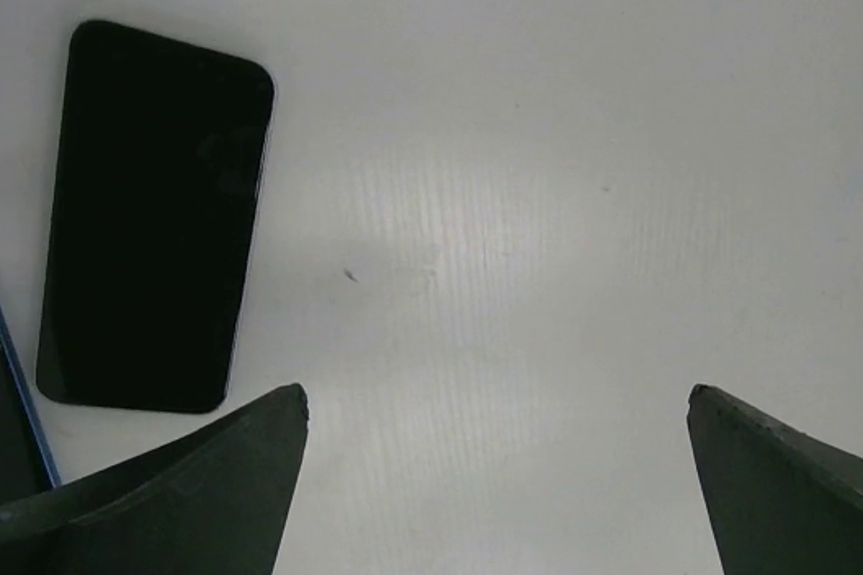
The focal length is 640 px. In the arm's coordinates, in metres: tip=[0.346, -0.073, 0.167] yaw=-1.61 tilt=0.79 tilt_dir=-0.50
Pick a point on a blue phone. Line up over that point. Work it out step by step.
Blue phone: pixel (15, 463)
Where the gripper would land: (363, 302)
Offset right in the picture ≈ -0.137 m
Offset up in the picture ≈ -0.052 m
Picture right, in the arm's axes = (cos(yaw), sin(yaw)) = (cos(-1.61), sin(-1.61)) = (-0.039, -0.999)
Picture up, in the arm's axes = (-sin(yaw), cos(yaw)) = (0.999, -0.039)
Move = offset right * picture right + offset up * picture up = -0.137 * (-0.039, -0.999) + (-0.052) * (0.999, -0.039) = (-0.047, 0.139) m
Target = tip + move = (0.346, -0.073) + (-0.047, 0.139) = (0.299, 0.066) m
Distance to move = sqrt((-0.047)^2 + 0.139^2) = 0.147 m
Lined up before the move (within 0.02 m)? 0.147 >= 0.02, so no
